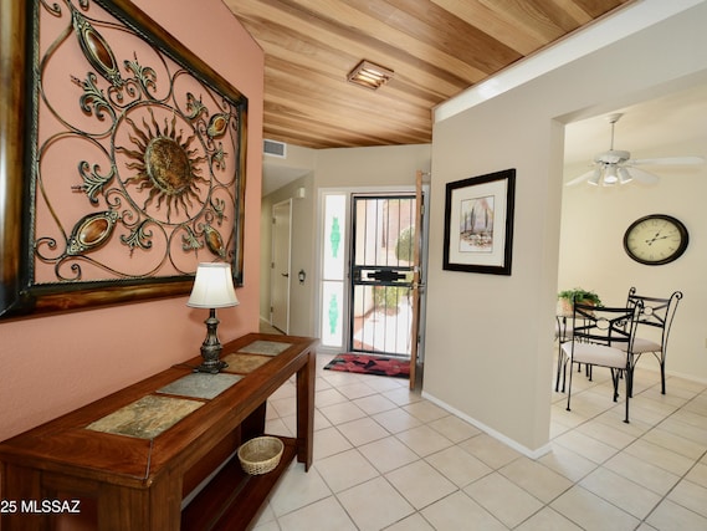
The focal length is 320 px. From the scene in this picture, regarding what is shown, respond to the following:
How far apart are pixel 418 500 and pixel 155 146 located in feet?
6.83

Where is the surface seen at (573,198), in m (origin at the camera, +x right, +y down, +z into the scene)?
(3.16, -0.96, 4.36)

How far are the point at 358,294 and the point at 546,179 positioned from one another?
262cm

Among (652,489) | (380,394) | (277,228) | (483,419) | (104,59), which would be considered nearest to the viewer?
(104,59)

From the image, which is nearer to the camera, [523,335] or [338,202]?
[523,335]

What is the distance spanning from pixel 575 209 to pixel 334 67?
3.95 metres

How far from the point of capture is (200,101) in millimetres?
1532

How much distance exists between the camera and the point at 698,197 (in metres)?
3.26

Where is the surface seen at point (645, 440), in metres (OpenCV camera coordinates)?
(2.12, 1.27, 2.17)

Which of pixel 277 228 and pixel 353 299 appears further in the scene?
pixel 277 228

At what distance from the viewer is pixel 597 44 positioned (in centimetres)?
170

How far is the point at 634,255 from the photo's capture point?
12.2 feet

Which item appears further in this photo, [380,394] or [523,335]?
[380,394]

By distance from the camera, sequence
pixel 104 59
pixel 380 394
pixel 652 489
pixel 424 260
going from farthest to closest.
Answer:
pixel 424 260 → pixel 380 394 → pixel 652 489 → pixel 104 59

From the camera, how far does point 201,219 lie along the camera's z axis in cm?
157

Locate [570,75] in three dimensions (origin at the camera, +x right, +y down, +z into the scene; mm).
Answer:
(1294, -1127, 1804)

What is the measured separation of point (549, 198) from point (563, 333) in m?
2.08

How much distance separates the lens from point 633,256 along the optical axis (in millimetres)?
3730

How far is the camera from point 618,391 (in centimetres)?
296

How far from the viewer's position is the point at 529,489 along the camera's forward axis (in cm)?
173

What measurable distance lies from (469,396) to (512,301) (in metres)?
0.87

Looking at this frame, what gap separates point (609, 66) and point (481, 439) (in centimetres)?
244

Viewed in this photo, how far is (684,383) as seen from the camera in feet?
10.5
